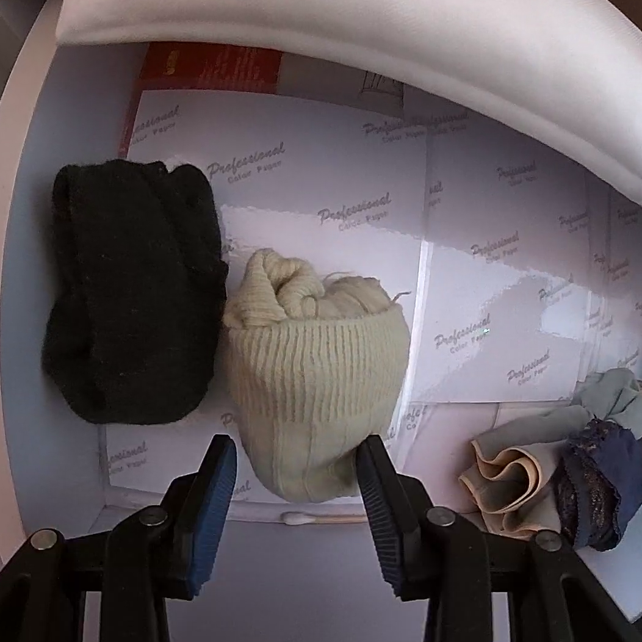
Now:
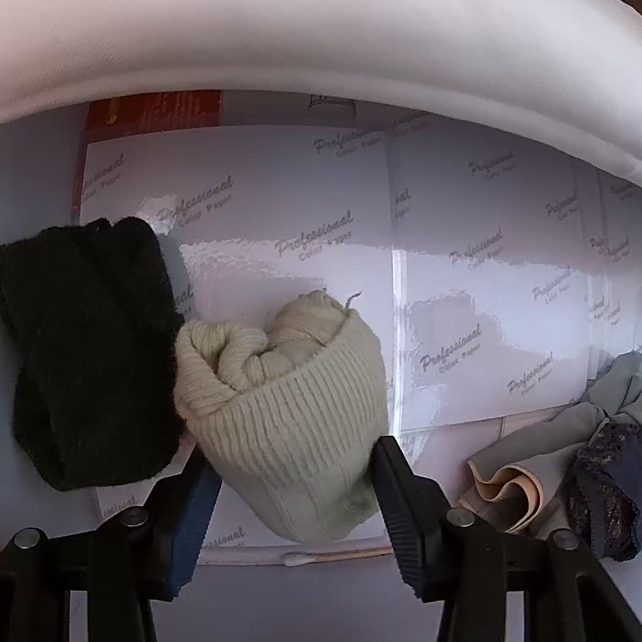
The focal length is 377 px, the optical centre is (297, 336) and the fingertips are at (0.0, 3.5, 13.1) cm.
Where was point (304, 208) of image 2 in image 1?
[348, 184]
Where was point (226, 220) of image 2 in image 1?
[274, 183]
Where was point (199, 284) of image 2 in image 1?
[241, 239]
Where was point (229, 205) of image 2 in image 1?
[278, 170]
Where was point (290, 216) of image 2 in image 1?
[333, 190]
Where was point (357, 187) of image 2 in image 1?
[398, 173]
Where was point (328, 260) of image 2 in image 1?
[364, 234]
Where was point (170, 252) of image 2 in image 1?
[219, 204]
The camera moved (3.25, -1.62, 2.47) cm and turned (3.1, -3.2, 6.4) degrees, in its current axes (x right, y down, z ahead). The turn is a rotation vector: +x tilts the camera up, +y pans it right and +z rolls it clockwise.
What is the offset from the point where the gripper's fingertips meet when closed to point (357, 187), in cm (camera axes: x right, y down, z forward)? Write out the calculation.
In image 1: (398, 173)
Lens distortion: too large to triangulate
Depth ≈ 17.0 cm
Right of the camera ≈ 2.9 cm
Down from the camera ≈ -7.2 cm
From the fingertips = (right, down, depth) - fingertips = (2.9, -7.2, 17.0) - (0.0, 3.5, 13.1) = (2.9, -10.7, 3.9) cm
Between the fingers? no
